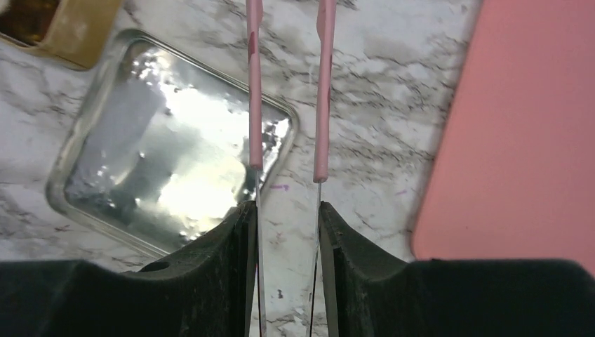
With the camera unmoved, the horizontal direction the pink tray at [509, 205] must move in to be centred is left.
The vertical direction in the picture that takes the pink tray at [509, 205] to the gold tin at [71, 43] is up.
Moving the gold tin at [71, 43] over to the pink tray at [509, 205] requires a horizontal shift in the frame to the right.
